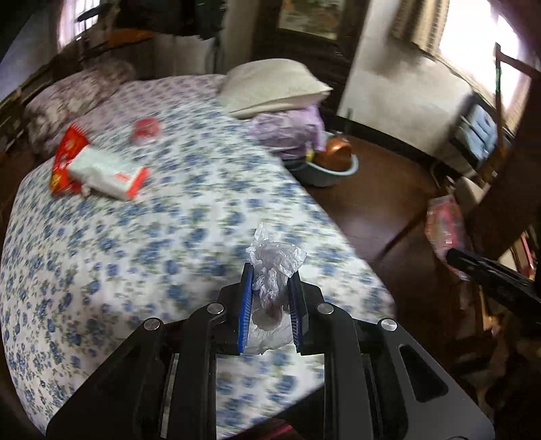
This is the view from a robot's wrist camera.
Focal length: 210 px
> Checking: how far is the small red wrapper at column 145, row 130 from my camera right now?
About 0.260 metres.
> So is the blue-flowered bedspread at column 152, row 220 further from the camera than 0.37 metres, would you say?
No.
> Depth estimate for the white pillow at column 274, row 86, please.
About 0.516 metres.
